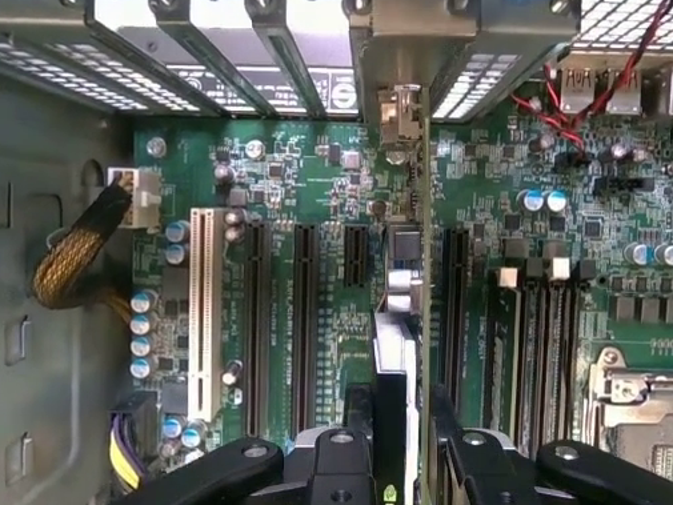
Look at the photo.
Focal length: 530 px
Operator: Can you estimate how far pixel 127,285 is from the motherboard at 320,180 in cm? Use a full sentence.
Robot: In the real scene, the motherboard at 320,180 and pixel 127,285 are separated by 9.3cm, point to point.
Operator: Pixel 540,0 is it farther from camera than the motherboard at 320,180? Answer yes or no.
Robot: no
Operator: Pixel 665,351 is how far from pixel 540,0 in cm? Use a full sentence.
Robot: Going straight from pixel 540,0 to pixel 665,351 covers 17.4cm.
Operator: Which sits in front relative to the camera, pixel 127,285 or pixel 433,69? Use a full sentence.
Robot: The nearer to the camera, of pixel 127,285 and pixel 433,69, is pixel 433,69.
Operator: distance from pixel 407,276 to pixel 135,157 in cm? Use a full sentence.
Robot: Pixel 407,276 and pixel 135,157 are 13.3cm apart.
